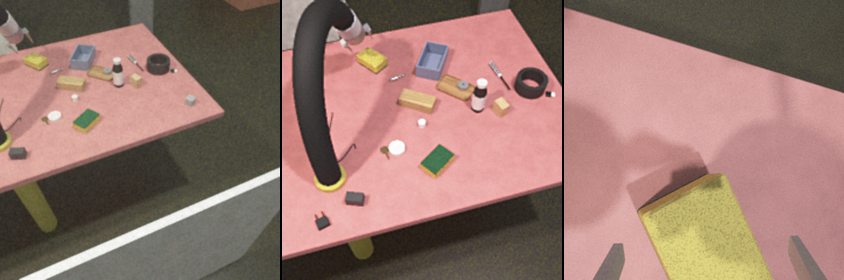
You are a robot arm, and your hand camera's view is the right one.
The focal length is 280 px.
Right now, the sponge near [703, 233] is 52 mm from the gripper tips.
